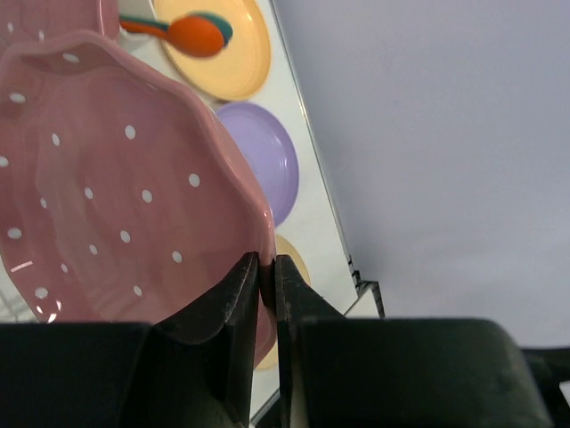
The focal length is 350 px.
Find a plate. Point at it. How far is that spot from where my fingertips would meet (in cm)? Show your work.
Where the fingertips would meet: pixel (268, 259), depth ≈ 14.9 cm
Plate: pixel (264, 142), depth ≈ 57.5 cm
Forward = object depth − fingertip depth = 57.5 − 14.9 = 42.6 cm
Right of the fingertips ≈ -2.3 cm
Down from the fingertips ≈ -14.4 cm
Straight-line distance = √(forward² + right² + down²) = √(42.6² + (-2.3)² + (-14.4)²) = 45.0 cm
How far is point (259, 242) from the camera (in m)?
0.137
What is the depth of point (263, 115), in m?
0.574
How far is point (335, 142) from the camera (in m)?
0.707
